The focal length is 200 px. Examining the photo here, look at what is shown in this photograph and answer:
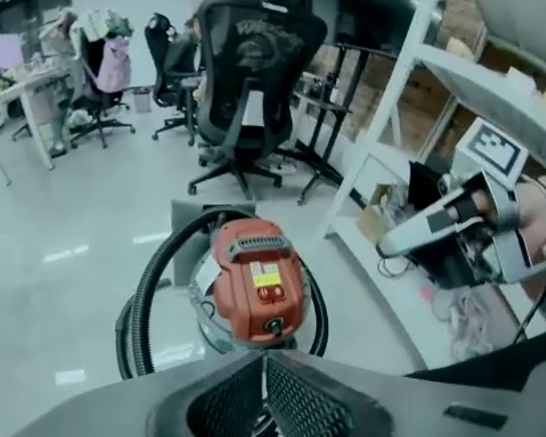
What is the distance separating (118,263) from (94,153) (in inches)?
53.34

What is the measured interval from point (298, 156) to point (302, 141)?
1.443 feet

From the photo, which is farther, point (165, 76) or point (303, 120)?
point (303, 120)

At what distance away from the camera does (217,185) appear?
4.469 ft

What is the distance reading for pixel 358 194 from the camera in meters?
1.65

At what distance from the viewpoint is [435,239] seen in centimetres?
15.5

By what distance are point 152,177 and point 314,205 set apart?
1.17 metres

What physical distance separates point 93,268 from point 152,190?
630 mm

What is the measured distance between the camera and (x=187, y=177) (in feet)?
4.48

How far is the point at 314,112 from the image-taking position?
75.56 inches

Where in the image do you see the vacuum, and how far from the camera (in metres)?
[258,284], 0.394 metres

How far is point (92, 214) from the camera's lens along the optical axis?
3.066 ft

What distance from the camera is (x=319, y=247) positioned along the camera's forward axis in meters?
1.14

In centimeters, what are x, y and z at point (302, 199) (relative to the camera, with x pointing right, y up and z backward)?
(20.0, 13.0, -138.5)

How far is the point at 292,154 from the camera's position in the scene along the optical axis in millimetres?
1782

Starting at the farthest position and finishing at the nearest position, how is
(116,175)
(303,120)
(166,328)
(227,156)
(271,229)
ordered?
(303,120) > (116,175) > (227,156) > (166,328) > (271,229)

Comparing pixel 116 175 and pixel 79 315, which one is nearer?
pixel 79 315

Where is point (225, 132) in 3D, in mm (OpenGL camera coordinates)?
(-223, 419, -933)
